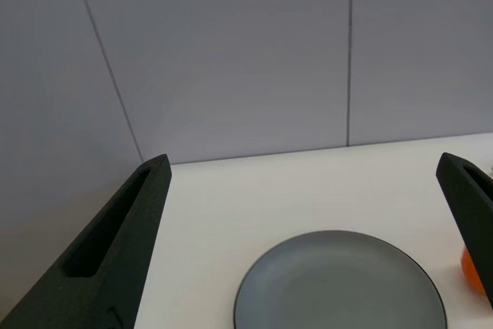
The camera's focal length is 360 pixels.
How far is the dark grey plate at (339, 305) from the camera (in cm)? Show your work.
Actual span ≈ 22.3 cm
Edge pixels: (236, 299), (439, 296)
Span in the image = √((439 − 236)² + (299 − 296)²) = 203 px
Depth = focal length × actual span ÷ span in the image = 360 × 22.3 ÷ 203 = 39.5 cm
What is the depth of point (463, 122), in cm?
68.0
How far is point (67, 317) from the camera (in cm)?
6.4
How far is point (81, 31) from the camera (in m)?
0.545
